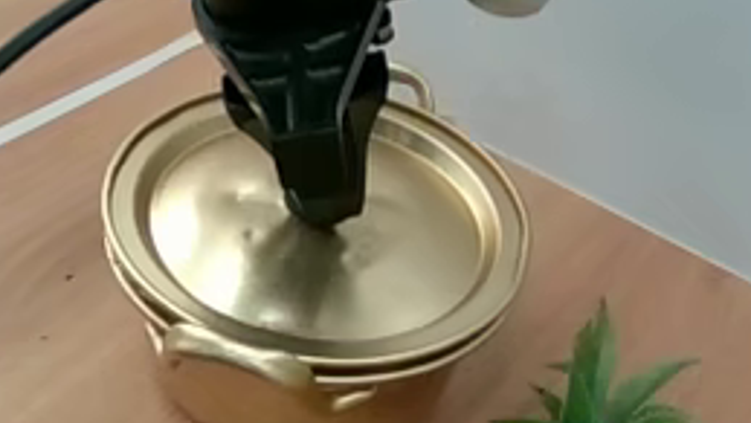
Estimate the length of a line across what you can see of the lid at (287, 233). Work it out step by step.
Physical size ≈ 16.5 cm
Edges: (107, 227), (525, 241)
Size in pixels = √((525 − 107)² + (241 − 227)²) = 418 px
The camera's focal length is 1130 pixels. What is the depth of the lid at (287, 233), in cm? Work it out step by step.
Distance = focal length × physical size ÷ size in pixels = 1130 × 16.5 ÷ 418 = 44.6 cm
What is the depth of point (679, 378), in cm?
52.2
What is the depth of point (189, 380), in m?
0.429
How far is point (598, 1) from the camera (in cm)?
55.6
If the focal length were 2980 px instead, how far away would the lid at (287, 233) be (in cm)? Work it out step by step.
Distance = focal length × physical size ÷ size in pixels = 2980 × 16.5 ÷ 418 = 117.6 cm
